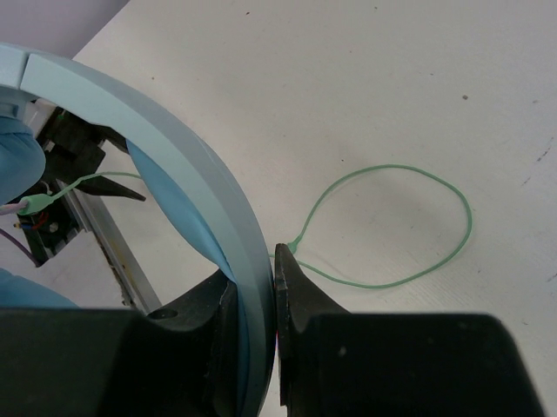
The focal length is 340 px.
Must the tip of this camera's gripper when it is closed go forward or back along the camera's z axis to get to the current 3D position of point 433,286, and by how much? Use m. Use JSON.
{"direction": "forward", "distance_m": 0.221}

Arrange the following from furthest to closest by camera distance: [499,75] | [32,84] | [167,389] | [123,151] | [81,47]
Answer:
1. [81,47]
2. [123,151]
3. [499,75]
4. [32,84]
5. [167,389]

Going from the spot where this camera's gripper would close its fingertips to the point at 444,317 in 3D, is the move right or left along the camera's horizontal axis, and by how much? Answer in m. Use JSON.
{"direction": "right", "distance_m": 0.023}

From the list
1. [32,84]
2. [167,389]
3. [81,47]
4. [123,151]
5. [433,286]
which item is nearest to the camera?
[167,389]

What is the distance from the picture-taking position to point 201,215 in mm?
91

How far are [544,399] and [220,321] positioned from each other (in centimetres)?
37.8

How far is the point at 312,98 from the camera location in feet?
1.65

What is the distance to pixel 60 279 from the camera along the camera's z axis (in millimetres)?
563

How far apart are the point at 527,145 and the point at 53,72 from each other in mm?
453

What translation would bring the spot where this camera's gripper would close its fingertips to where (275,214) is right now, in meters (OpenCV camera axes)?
(0.002, -0.016, 0.315)

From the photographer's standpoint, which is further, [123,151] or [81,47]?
[81,47]

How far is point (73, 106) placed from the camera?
8.2 cm

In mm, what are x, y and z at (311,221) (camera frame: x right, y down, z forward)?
(42, 11, 443)

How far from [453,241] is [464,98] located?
0.18 m

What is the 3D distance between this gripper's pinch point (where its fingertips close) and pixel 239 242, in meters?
0.06

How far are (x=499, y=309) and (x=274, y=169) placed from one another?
0.32 metres

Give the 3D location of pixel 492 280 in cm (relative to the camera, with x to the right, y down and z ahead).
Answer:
(22.3, 7.0, 35.3)

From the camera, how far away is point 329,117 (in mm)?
482

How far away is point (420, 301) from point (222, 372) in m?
0.34

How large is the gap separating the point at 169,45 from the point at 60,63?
665mm

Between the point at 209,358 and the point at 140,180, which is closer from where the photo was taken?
the point at 209,358

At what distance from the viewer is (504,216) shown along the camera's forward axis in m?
0.37

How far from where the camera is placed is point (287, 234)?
0.45 m

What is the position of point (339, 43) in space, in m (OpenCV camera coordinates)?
(0.093, -0.260, 0.517)

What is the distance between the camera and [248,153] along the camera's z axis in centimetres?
51.1

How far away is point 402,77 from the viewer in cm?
46.3

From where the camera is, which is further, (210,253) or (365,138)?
(365,138)
